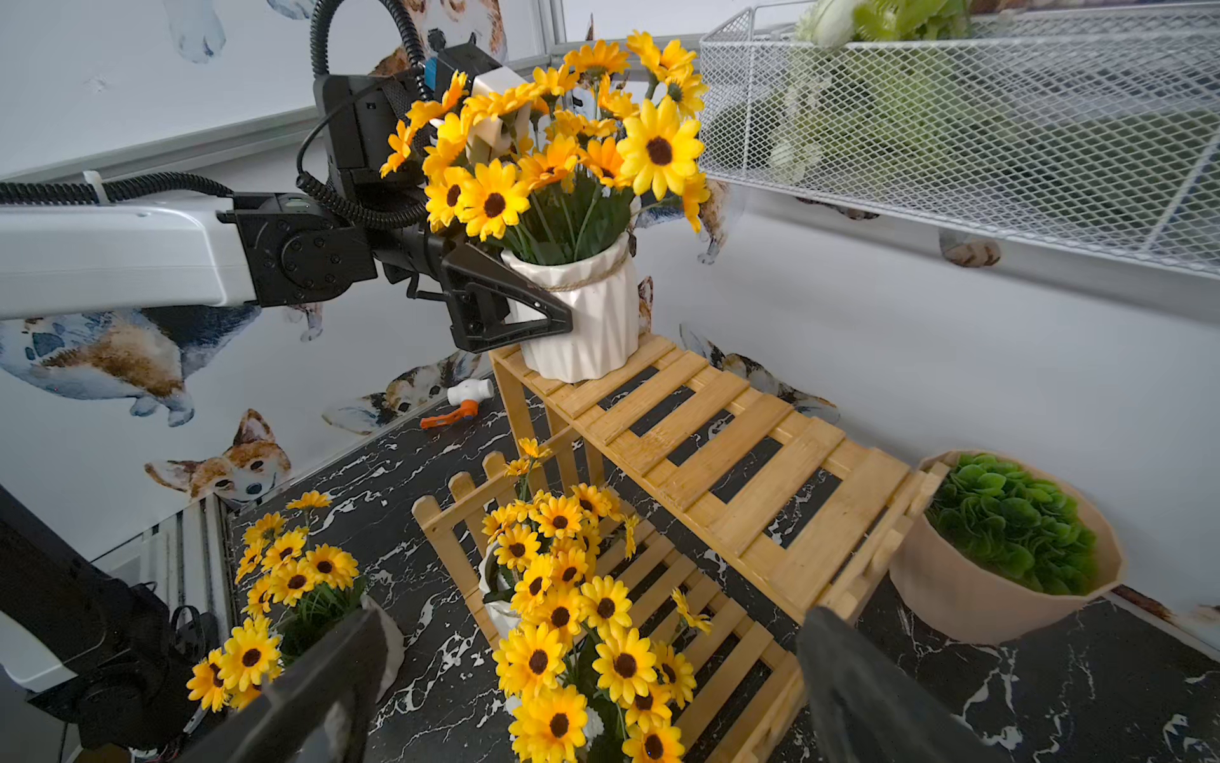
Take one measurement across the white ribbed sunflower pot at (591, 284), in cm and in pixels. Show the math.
Real size ≈ 7.5 cm
Opposite edges: (569, 265), (588, 379)
Apparent size = √((588 - 569)² + (379 - 265)²) = 116 px
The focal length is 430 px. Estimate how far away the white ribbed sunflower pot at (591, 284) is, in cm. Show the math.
Depth = focal length · real size / apparent size = 430 · 7.5 / 116 = 27.8 cm
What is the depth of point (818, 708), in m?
0.092
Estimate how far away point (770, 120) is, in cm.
37.4
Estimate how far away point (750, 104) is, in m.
0.381
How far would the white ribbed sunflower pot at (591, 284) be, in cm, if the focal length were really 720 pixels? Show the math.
Depth = focal length · real size / apparent size = 720 · 7.5 / 116 = 46.6 cm
